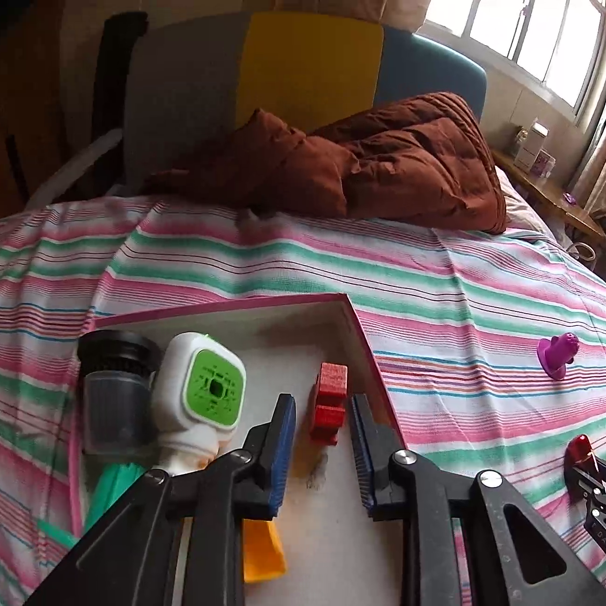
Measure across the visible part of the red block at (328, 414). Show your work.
Physical size ≈ 4.7 cm
Endpoints: (324, 445), (335, 364)
Apparent size = √((335 − 324)² + (445 − 364)²) = 82 px
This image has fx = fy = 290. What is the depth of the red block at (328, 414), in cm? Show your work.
Depth = focal length × physical size / apparent size = 290 × 4.7 / 82 = 16.6 cm
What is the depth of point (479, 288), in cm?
29.4
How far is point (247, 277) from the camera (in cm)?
24.6
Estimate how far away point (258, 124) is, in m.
0.230
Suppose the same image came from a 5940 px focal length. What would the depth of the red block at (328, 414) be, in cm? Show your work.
Depth = focal length × physical size / apparent size = 5940 × 4.7 / 82 = 340.5 cm
